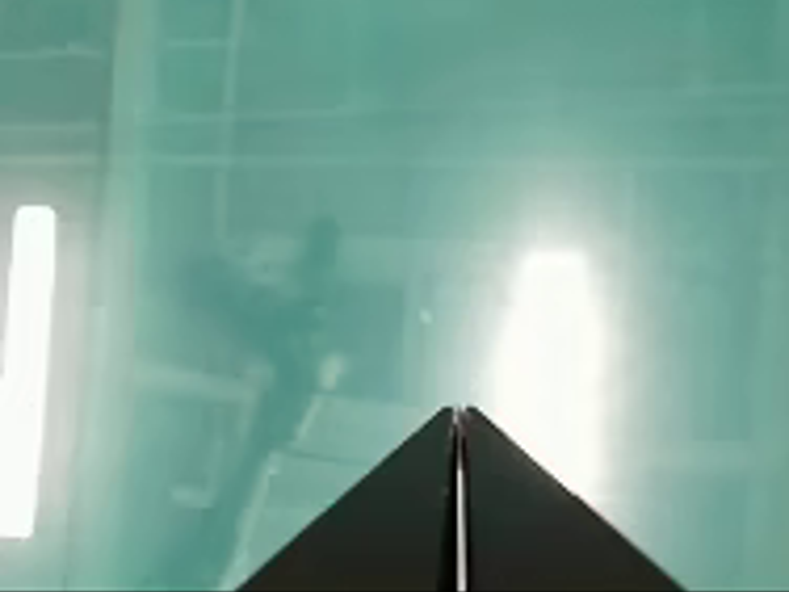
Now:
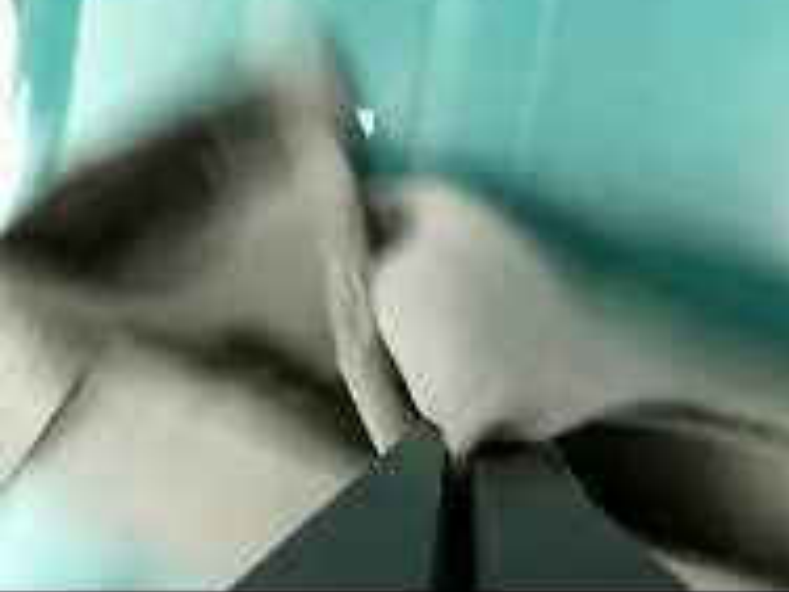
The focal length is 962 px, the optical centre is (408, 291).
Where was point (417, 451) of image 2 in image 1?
on the gripper
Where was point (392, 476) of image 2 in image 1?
on the gripper
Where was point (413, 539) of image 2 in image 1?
on the gripper
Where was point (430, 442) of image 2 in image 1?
on the gripper
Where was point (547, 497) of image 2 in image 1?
on the gripper
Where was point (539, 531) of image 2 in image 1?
on the gripper
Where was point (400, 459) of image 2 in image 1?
on the gripper
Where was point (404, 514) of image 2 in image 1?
on the gripper
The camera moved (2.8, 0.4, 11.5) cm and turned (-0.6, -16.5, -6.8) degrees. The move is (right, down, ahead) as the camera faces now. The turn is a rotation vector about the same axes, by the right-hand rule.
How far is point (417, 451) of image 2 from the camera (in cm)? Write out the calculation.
Same point in image 1: it moves with the camera, so can't triangulate
Depth by eye ≈ 14.5 cm
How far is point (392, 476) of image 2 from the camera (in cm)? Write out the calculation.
Same point in image 1: it moves with the camera, so can't triangulate
Depth by eye ≈ 13.5 cm
